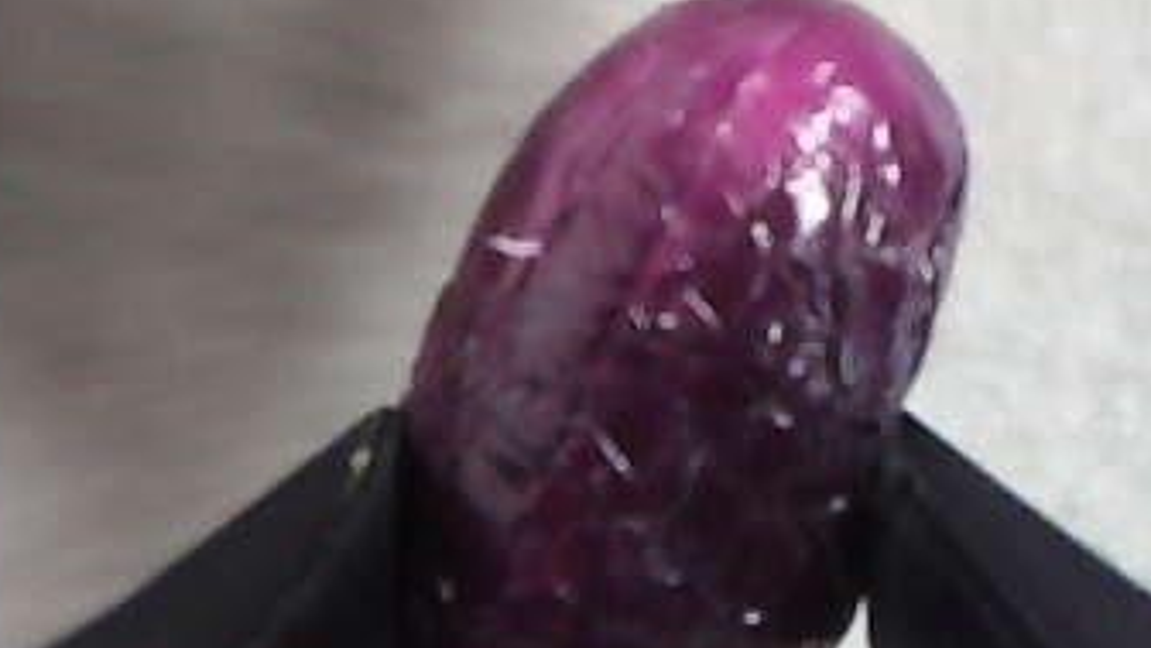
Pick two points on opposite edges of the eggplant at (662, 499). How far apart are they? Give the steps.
True size ≈ 3.6 cm
Edge pixels: (405, 429), (865, 555)
Size in pixels = sqrt((865 - 405)^2 + (555 - 429)^2) = 477 px
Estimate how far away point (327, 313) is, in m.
0.204
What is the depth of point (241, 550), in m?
0.102
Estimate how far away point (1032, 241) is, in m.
0.210
